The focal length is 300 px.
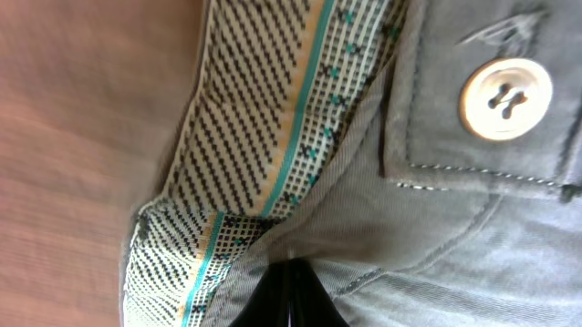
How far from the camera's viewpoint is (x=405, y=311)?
0.106 metres

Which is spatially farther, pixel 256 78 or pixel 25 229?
pixel 25 229

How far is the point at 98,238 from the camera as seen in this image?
93 millimetres

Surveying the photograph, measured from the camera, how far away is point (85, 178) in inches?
3.22

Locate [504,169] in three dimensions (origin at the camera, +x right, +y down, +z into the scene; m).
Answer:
(0.058, 0.002, 0.079)

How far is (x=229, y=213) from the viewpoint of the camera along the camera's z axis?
0.083 meters

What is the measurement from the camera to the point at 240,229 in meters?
0.086

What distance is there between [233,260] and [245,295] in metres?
0.016

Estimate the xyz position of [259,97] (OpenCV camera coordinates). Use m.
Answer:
(-0.007, -0.015, 0.070)

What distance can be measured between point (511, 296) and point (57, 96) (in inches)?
5.88

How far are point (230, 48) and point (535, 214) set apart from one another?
3.76 inches

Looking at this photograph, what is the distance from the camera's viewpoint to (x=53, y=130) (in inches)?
2.95

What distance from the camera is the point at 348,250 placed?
90 mm

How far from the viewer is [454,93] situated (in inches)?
2.74

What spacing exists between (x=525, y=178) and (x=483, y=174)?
0.040ft

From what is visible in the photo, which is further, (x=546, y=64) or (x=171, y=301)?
(x=171, y=301)

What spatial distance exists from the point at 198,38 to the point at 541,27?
0.241 feet

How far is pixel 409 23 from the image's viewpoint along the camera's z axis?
0.062 metres

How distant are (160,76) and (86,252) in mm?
68

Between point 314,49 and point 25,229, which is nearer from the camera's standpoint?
point 314,49

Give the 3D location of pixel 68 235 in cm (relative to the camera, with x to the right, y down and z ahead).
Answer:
(-7.0, 2.3, 9.3)
